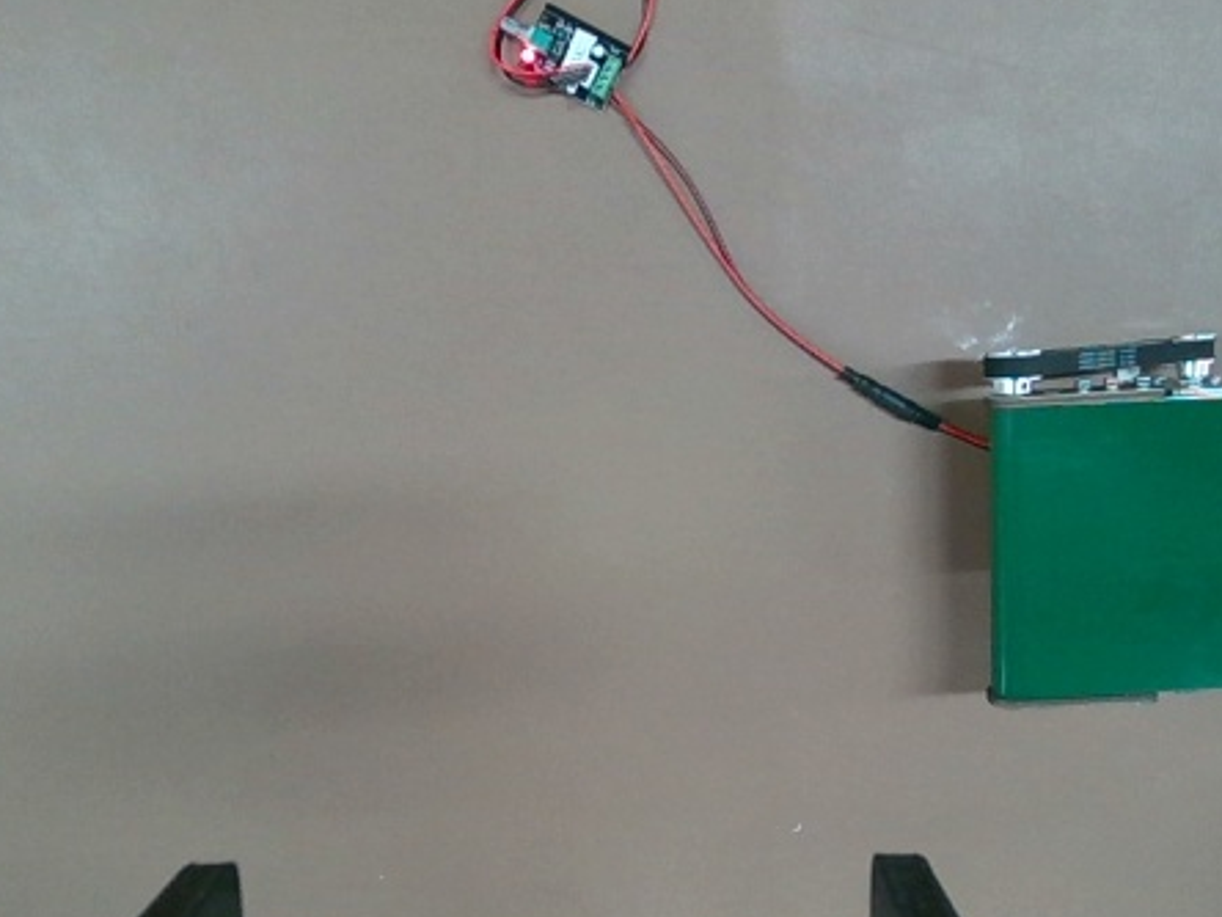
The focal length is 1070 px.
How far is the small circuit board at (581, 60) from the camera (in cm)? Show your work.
Actual size ≈ 5.0 cm
Endpoints: (529, 32), (616, 79)
Size in the image = √((616 - 529)² + (79 - 32)²) = 99 px
Distance = focal length · actual size / size in the image = 1070 · 5.0 / 99 = 54.0 cm
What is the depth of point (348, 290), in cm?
57.7
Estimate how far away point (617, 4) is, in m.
0.546
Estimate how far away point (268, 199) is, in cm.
57.0
